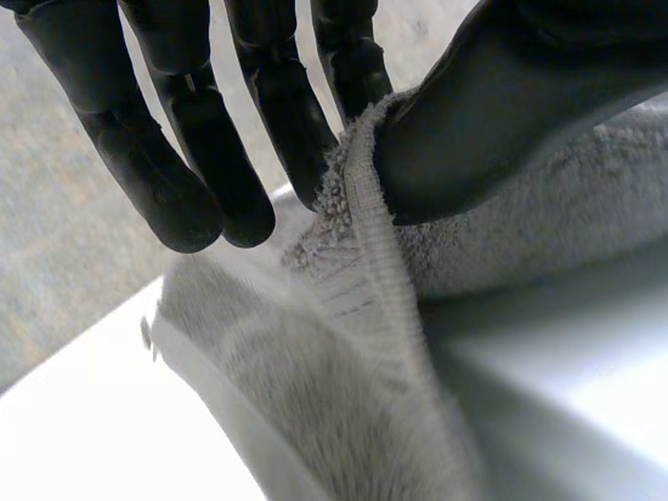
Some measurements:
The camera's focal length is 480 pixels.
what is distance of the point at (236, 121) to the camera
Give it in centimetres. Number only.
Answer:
63.3
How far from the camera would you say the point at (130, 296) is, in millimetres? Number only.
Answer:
614
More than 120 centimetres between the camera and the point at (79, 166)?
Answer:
No.
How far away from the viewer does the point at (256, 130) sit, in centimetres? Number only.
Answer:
64.3
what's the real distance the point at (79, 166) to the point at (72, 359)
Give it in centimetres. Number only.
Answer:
23.0
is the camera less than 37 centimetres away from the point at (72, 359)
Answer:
No.
